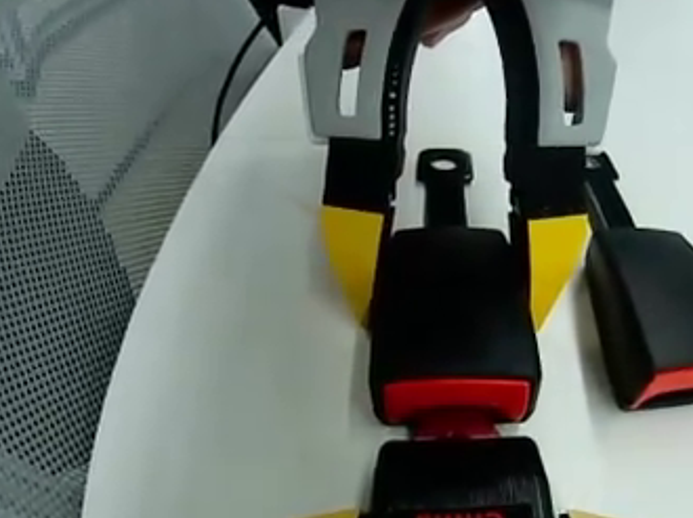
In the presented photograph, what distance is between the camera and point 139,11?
11.04 inches

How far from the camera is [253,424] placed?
0.482 ft

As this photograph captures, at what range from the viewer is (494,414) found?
0.122 meters

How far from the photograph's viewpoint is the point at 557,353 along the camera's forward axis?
14.6 cm

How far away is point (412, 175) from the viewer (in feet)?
0.750

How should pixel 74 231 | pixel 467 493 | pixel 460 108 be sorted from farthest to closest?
1. pixel 460 108
2. pixel 74 231
3. pixel 467 493

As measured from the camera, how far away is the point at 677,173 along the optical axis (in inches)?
8.47

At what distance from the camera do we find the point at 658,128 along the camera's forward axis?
25.2 centimetres

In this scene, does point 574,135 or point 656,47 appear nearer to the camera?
point 574,135

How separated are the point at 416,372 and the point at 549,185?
0.071m

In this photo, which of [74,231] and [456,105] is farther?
[456,105]

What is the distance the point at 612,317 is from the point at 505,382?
55 millimetres

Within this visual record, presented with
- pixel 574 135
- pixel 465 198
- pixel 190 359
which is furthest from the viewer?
pixel 465 198

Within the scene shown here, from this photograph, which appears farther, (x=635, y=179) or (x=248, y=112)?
(x=248, y=112)

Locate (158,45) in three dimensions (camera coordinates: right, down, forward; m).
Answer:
(-0.152, -0.168, 0.298)

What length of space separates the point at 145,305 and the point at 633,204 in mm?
247

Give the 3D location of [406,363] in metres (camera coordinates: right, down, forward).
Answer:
(0.016, 0.029, 0.120)

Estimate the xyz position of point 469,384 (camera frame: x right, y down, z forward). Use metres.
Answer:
(0.033, 0.034, 0.115)

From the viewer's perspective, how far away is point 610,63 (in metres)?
0.113

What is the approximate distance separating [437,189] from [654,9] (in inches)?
24.95

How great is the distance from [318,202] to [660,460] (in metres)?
0.189

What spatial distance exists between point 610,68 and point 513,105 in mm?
34

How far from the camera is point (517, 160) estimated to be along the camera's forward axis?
13.0cm
